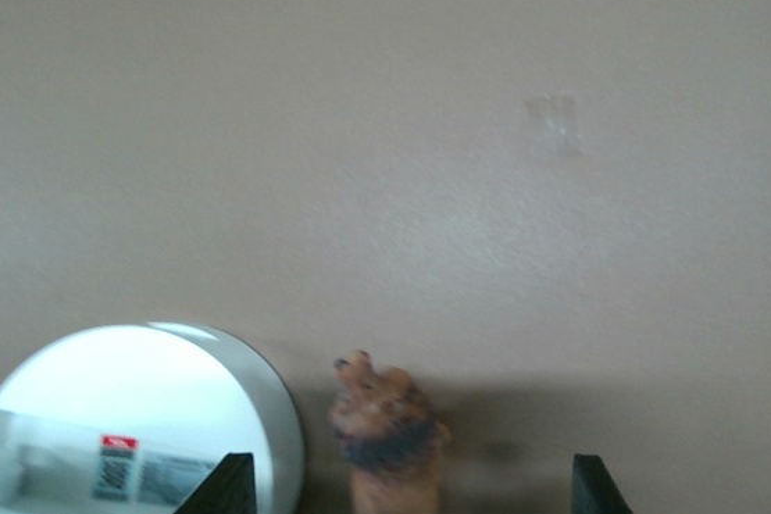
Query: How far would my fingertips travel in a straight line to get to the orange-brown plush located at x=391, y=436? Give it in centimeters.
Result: 1.2
